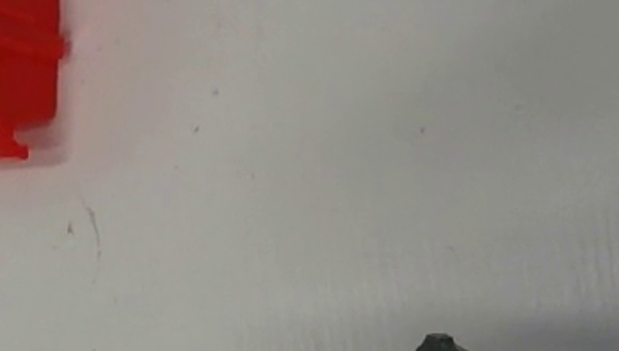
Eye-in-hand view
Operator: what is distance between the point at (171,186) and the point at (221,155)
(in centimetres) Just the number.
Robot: 2.8
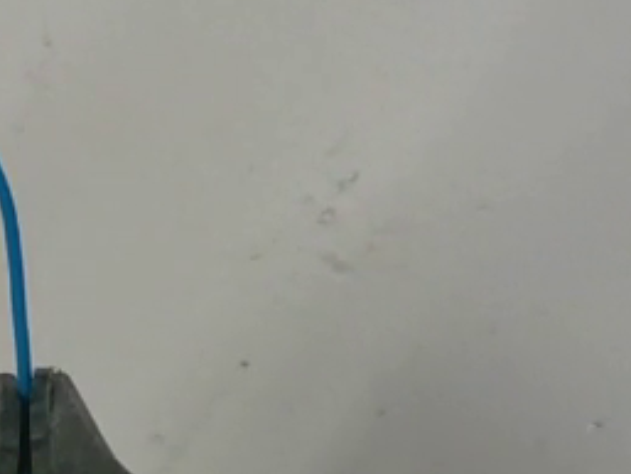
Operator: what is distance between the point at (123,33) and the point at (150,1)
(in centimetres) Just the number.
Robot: 1.2
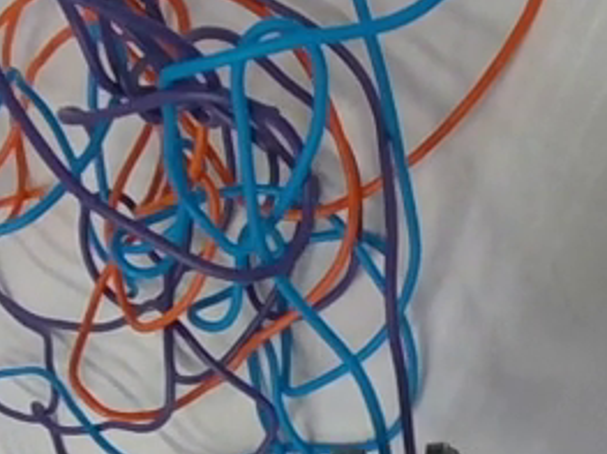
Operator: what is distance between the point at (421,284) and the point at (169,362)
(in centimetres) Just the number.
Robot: 6.7
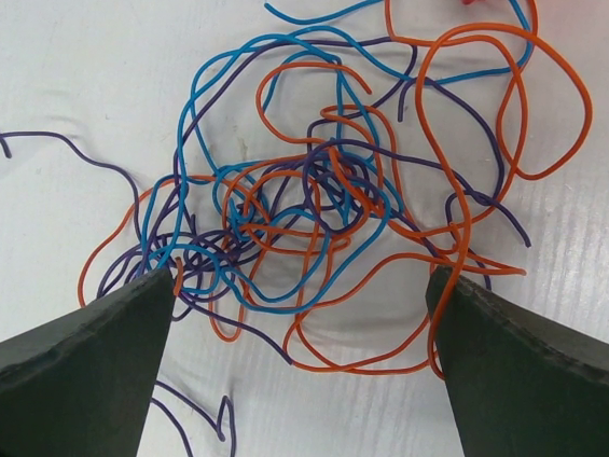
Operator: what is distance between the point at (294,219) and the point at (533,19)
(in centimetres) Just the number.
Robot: 11.8
